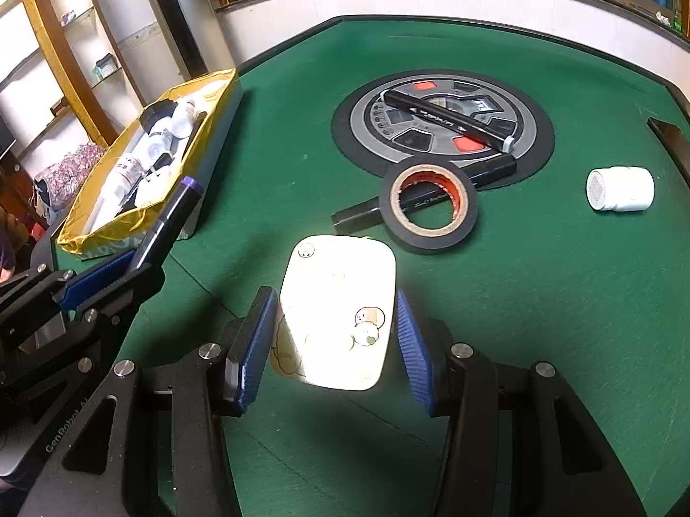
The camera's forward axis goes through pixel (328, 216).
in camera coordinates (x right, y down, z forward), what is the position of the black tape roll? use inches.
(2.5, -0.3, 7.5)
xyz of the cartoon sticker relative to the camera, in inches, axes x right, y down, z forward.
(0.1, 1.2, 4.2)
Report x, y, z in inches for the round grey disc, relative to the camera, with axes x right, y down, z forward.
(1.8, -3.9, 10.9)
